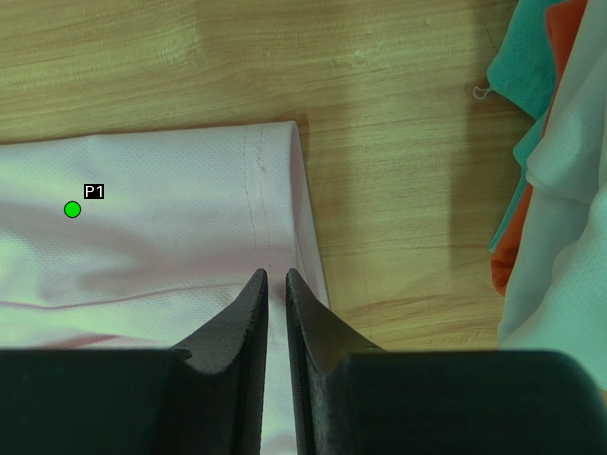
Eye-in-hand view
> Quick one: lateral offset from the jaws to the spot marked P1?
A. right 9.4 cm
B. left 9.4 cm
B
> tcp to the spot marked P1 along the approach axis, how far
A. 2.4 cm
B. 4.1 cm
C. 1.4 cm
B
